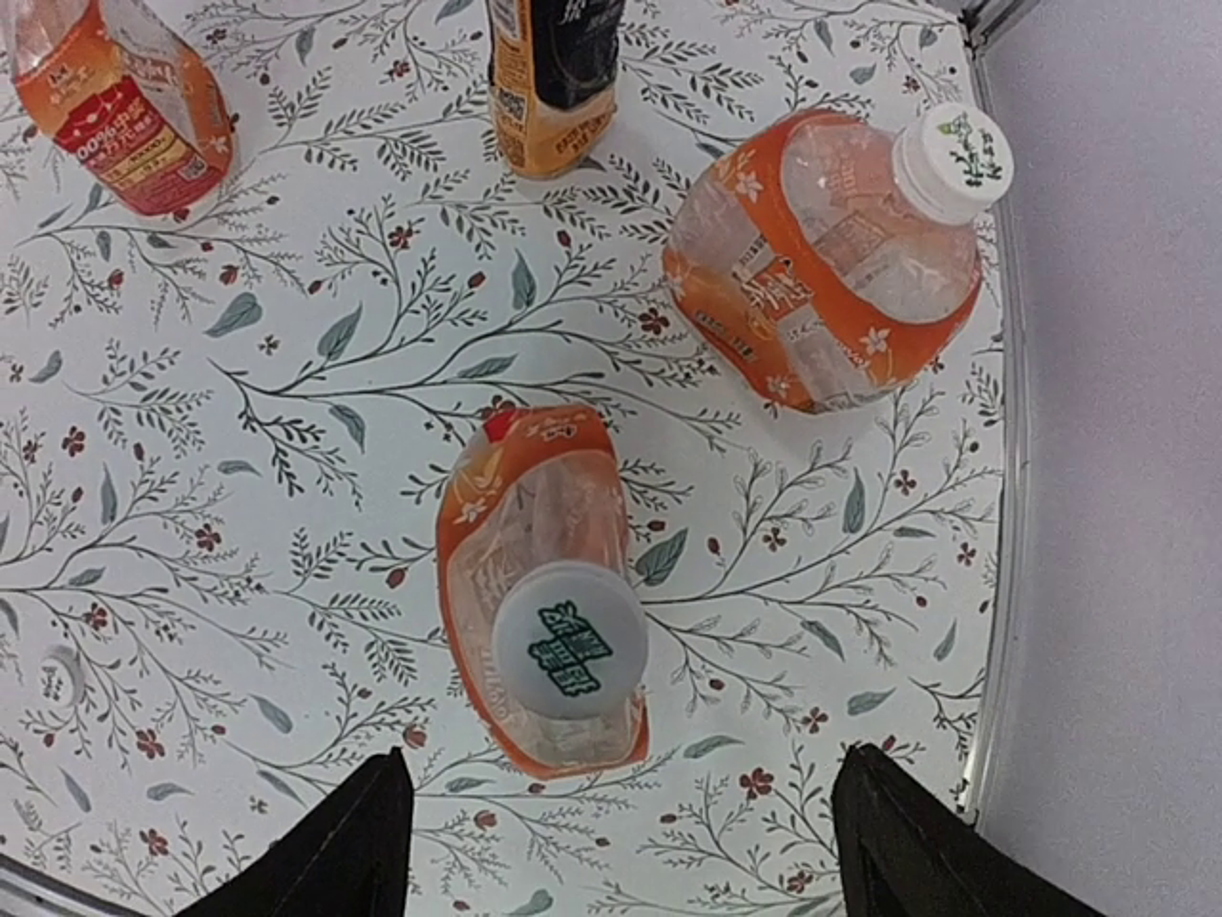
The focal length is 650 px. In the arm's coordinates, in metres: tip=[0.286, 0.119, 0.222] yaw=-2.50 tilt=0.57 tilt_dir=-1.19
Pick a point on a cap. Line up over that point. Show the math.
Cap: at (569, 635)
Where the gripper would land: (547, 615)
Offset right in the image: about -0.006 m (measured in the arm's xy plane; from this camera angle, the point appears right of the landing spot)
Offset up in the image: about 0.022 m (measured in the arm's xy plane; from this camera angle, the point appears below the landing spot)
Image right, in the arm's axes = (cos(yaw), sin(yaw)) = (cos(-2.50), sin(-2.50)) = (-0.801, -0.598)
Image up, in the arm's axes = (-sin(yaw), cos(yaw)) = (0.598, -0.801)
Move = offset right * image right + offset up * image up = -0.006 * (-0.801, -0.598) + 0.022 * (0.598, -0.801) = (0.018, -0.014) m
Goal = tip + move = (0.286, 0.119) + (0.018, -0.014) = (0.304, 0.105) m
Distance to move = sqrt(0.018^2 + (-0.014)^2) = 0.023 m
Lined up to begin with (within 0.02 m)? 0.023 >= 0.02, so no
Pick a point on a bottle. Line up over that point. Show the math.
Bottle: at (821, 258)
Where the gripper would land: (547, 615)
Offset right in the image: about 0.078 m
Offset up in the image: about 0.121 m
Image right, in the arm's axes = (cos(yaw), sin(yaw)) = (cos(-2.50), sin(-2.50)) = (-0.801, -0.598)
Image up, in the arm's axes = (-sin(yaw), cos(yaw)) = (0.598, -0.801)
Move = offset right * image right + offset up * image up = 0.078 * (-0.801, -0.598) + 0.121 * (0.598, -0.801) = (0.010, -0.144) m
Goal = tip + move = (0.286, 0.119) + (0.010, -0.144) = (0.296, -0.025) m
Distance to move = sqrt(0.010^2 + (-0.144)^2) = 0.144 m
Lined up to begin with (within 0.02 m)? 0.144 >= 0.02, so no
